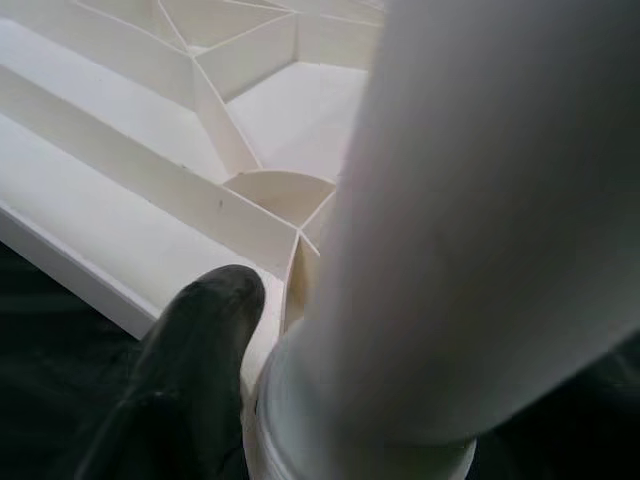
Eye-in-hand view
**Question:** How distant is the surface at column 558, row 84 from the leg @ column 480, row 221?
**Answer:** 3.3 centimeters

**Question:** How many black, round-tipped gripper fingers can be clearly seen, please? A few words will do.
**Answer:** Just one

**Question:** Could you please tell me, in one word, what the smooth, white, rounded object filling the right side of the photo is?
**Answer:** Tube

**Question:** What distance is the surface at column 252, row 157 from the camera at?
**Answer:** 16.3 centimeters

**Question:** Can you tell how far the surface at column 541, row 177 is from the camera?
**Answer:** 5.5 centimeters

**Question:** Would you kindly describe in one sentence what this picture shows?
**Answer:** A close-up view shows a thick white tube standing against a white panel with raised ribs, with a dark rounded fingertip beside it and a dark background.

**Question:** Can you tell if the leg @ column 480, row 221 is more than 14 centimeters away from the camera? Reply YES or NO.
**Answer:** NO

